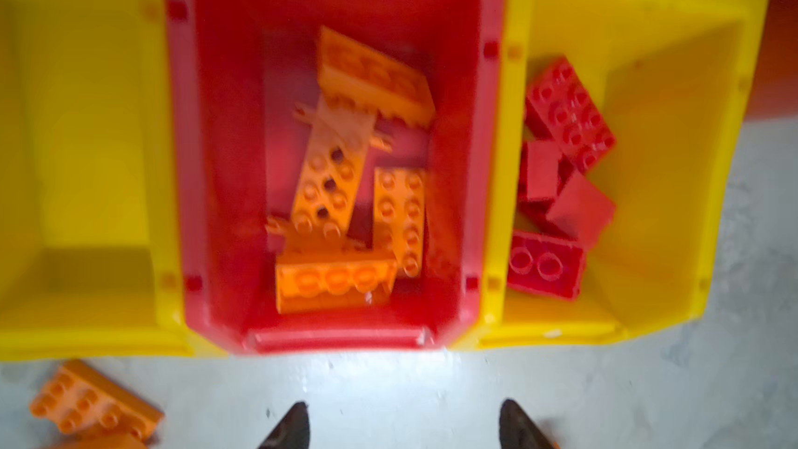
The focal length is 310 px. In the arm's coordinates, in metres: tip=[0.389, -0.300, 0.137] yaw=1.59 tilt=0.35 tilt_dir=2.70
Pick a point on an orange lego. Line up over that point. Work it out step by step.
Orange lego: pixel (360, 74)
Going straight down, the gripper lands at: (376, 302)
Offset right in the picture ≈ -0.007 m
Offset up in the picture ≈ 0.114 m
Picture right, in the arm's axes = (cos(yaw), sin(yaw)) = (cos(1.59), sin(1.59)) = (-0.019, 1.000)
Picture up, in the arm's axes = (-sin(yaw), cos(yaw)) = (-1.000, -0.019)
Move = offset right × picture right + offset up × picture up = -0.007 × (-0.019, 1.000) + 0.114 × (-1.000, -0.019) = (-0.114, -0.009) m
Goal = tip + move = (0.389, -0.300) + (-0.114, -0.009) = (0.275, -0.309) m
Length of the move = √((-0.114)² + (-0.009)²) = 0.114 m
Lined up to begin with (within 0.02 m)? 0.114 ≥ 0.02, so no
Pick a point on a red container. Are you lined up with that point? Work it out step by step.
Red container: pixel (245, 14)
Going straight down, the gripper lands at: (376, 302)
Offset right in the picture ≈ -0.060 m
Offset up in the picture ≈ 0.138 m
Picture right, in the arm's axes = (cos(yaw), sin(yaw)) = (cos(1.59), sin(1.59)) = (-0.019, 1.000)
Picture up, in the arm's axes = (-sin(yaw), cos(yaw)) = (-1.000, -0.019)
Move = offset right × picture right + offset up × picture up = -0.060 × (-0.019, 1.000) + 0.138 × (-1.000, -0.019) = (-0.137, -0.063) m
Goal = tip + move = (0.389, -0.300) + (-0.137, -0.063) = (0.252, -0.363) m
Length of the move = √((-0.137)² + (-0.063)²) = 0.151 m
Lined up (within 0.02 m)? 0.151 ≥ 0.02, so no
